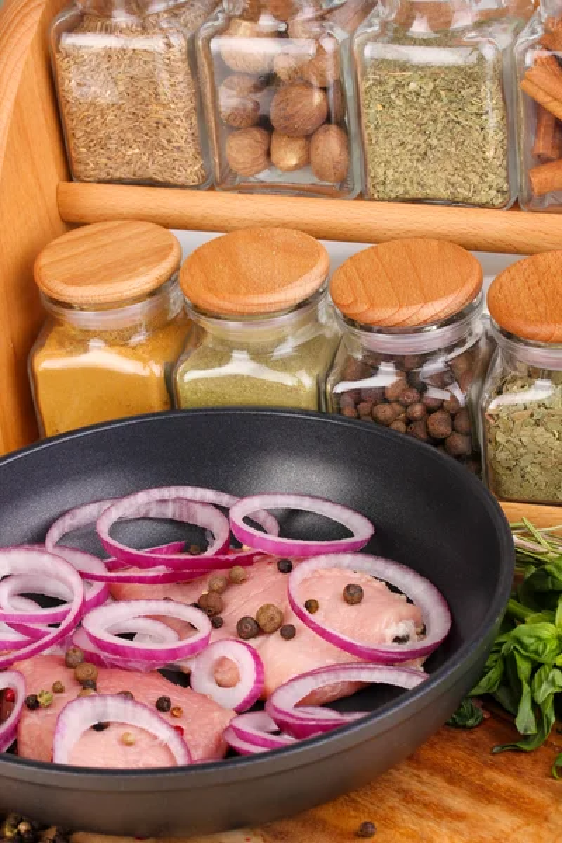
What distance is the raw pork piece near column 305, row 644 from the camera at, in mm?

Maybe 798 millimetres.

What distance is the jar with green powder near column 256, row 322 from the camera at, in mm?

Maybe 858 millimetres.

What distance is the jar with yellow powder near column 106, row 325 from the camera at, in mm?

Maybe 887 millimetres.

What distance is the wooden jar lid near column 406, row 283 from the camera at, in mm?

Maybe 847 millimetres.

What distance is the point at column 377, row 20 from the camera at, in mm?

Maybe 869 millimetres.

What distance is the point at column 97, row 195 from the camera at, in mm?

Maybe 941 millimetres.

